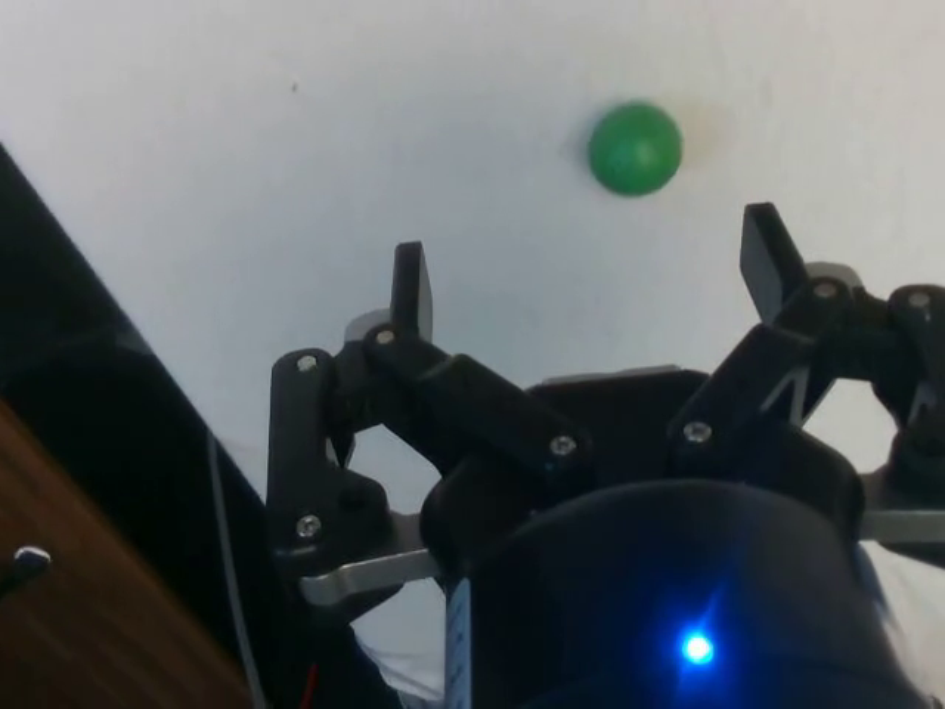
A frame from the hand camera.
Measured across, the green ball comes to four centimetres.
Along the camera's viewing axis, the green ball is forty-one centimetres out.
